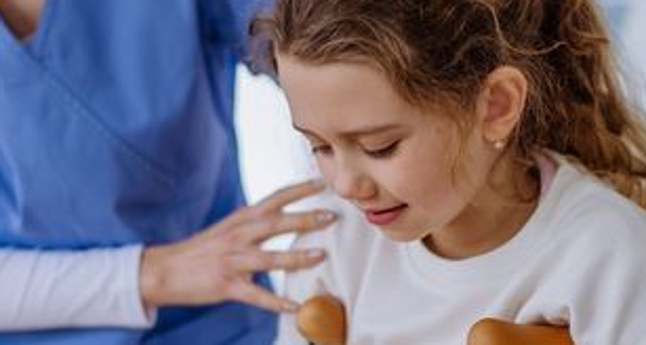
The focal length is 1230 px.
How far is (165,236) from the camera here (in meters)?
1.06

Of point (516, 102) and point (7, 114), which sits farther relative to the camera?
point (7, 114)

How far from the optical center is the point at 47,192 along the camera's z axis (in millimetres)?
1004

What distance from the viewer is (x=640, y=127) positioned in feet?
3.01

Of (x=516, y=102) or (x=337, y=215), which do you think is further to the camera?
(x=337, y=215)

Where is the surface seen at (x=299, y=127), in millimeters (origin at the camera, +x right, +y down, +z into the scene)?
(-15, -30, 809)

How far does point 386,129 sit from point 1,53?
39 cm

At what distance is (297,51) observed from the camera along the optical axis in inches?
31.6

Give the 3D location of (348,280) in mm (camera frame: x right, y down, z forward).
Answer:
(19, 82, 930)

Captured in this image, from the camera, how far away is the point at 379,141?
2.57 ft

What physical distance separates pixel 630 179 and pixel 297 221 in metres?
0.25

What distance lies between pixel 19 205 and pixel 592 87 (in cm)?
47

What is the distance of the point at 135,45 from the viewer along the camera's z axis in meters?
1.01

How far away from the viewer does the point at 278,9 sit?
0.84m

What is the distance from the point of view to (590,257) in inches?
30.9

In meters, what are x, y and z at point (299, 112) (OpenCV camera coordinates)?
(-0.02, -0.04, 0.80)

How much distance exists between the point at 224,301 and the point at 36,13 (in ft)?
0.96

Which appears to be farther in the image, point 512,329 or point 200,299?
point 200,299

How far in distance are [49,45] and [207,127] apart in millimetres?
148

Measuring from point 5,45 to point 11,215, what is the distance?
0.47 ft

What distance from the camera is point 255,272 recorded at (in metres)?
0.97
